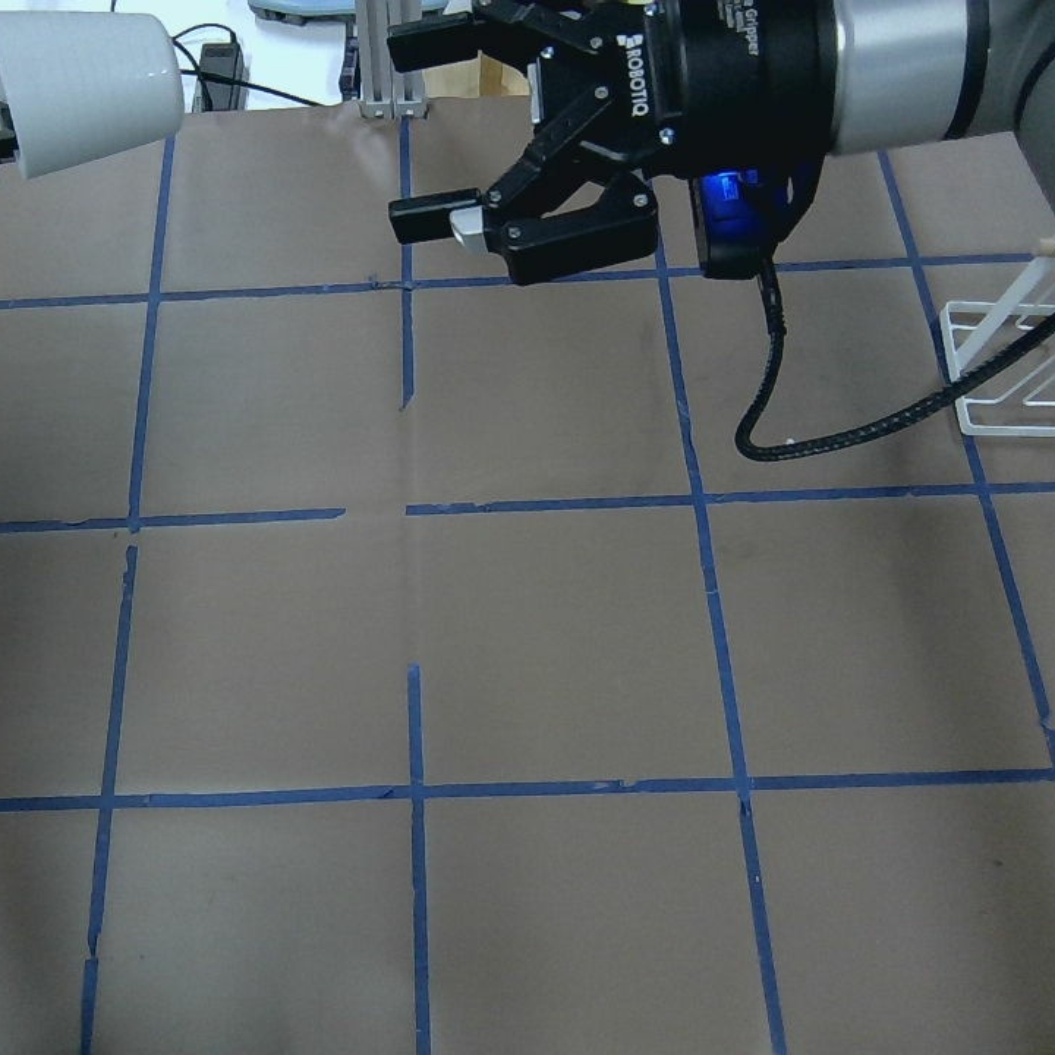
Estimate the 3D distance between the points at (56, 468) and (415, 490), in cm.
32.5
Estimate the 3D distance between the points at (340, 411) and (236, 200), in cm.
27.3
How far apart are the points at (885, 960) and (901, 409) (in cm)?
45.5
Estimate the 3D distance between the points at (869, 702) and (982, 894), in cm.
15.1
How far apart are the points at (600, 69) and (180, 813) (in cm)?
60.1
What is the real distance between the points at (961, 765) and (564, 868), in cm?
31.1
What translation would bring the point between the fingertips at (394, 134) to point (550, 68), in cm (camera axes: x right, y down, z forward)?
6.3, -1.9, -2.1
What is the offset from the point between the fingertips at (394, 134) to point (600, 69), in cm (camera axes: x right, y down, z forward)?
8.2, -1.5, -2.9
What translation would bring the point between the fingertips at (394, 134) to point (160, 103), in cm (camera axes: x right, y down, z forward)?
-11.5, -4.0, 6.5
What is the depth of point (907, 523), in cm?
85.9
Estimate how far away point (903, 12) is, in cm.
36.0
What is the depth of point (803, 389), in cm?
90.8
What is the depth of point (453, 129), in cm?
105.5
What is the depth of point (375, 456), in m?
0.908
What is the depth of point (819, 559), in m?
0.844
